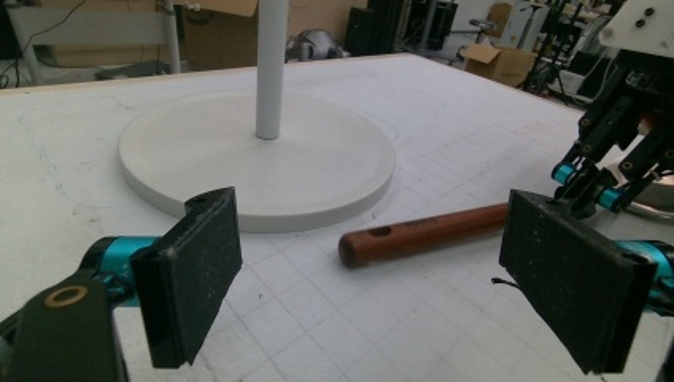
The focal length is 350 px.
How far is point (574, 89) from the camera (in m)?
3.005
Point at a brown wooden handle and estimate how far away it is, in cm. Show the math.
Position in the image: (425, 233)
Endpoints: (420, 221), (427, 249)
Span in the image = sqrt((427 - 420)**2 + (249 - 221)**2) = 29 px
True span ~ 1.6 cm
Depth = focal length * true span / span in the image = 350 * 1.6 / 29 = 19.3 cm
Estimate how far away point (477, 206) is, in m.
0.262
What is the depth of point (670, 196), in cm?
30.2
